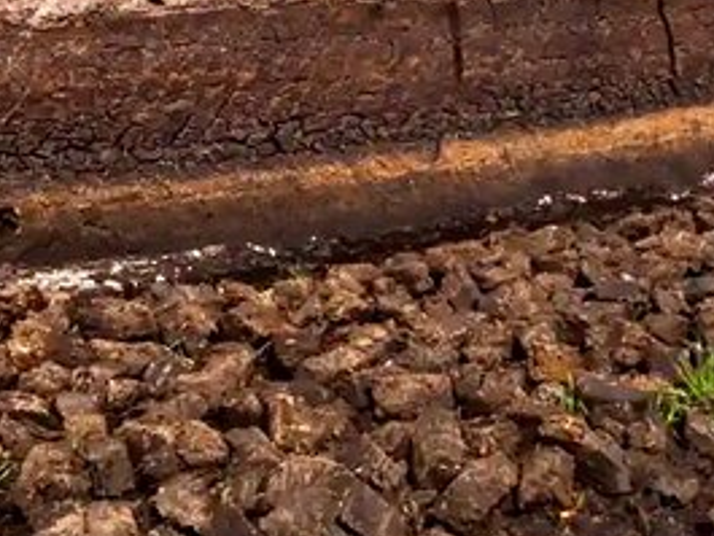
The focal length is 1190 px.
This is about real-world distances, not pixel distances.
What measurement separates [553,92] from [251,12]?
86.8 inches

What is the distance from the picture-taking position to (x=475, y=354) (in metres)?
4.81

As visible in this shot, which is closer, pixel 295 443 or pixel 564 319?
pixel 295 443

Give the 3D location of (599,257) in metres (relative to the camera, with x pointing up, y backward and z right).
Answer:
(0.06, -5.96, 1.22)

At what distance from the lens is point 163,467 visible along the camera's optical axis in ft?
13.1

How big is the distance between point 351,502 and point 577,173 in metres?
4.81

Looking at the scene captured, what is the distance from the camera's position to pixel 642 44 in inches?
332

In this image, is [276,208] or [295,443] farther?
[276,208]

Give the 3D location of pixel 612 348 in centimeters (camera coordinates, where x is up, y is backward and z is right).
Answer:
(-33, -488, 105)

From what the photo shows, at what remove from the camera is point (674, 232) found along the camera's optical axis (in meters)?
6.37

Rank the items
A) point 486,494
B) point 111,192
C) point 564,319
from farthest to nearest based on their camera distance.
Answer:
point 111,192
point 564,319
point 486,494

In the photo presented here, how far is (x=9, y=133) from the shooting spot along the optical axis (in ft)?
22.8

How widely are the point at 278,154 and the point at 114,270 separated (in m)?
1.31

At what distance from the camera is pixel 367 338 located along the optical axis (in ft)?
16.5

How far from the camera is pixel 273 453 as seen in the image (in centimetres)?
407

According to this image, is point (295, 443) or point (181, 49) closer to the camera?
point (295, 443)

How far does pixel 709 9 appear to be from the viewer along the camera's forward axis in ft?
28.3

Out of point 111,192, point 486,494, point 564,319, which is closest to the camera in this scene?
point 486,494

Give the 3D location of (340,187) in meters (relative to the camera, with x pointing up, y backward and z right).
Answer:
(0.52, -7.56, -0.10)

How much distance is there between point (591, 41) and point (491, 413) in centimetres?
458

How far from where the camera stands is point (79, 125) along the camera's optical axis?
7.10m

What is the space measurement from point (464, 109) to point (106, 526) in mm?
4866

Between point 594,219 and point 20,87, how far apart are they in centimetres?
363
